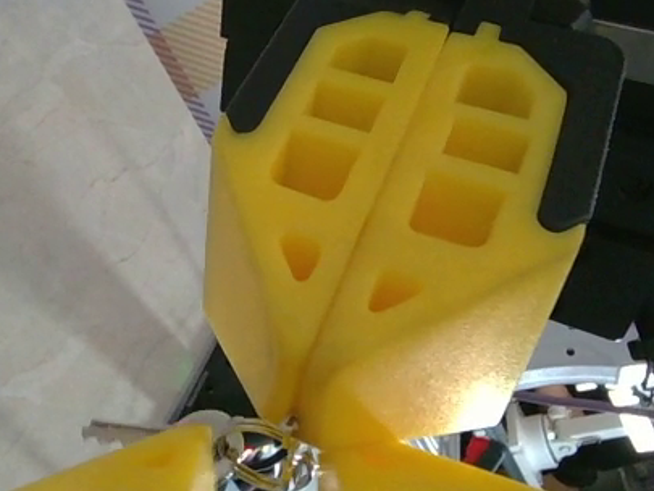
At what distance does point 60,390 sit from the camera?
0.419m

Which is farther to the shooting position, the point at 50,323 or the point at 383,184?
the point at 50,323

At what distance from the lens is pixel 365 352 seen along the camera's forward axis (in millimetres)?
70

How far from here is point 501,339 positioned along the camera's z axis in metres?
0.082

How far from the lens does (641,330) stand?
43.5cm

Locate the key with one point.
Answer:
[121, 432]

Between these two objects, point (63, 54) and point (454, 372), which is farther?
point (63, 54)

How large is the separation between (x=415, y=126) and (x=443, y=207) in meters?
0.012

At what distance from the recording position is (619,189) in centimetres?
13.1

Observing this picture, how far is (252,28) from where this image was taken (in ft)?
0.433

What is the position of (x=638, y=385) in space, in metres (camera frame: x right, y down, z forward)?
(0.200, 0.090, 0.433)

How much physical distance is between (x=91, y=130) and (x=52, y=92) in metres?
0.045

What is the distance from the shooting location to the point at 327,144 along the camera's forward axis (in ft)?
0.285

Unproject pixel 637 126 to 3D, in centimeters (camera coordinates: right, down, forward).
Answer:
(6.1, -2.4, 13.1)

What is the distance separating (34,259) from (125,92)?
0.226 metres

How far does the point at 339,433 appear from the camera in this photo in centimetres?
7.8

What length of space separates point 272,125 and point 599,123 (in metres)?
0.045
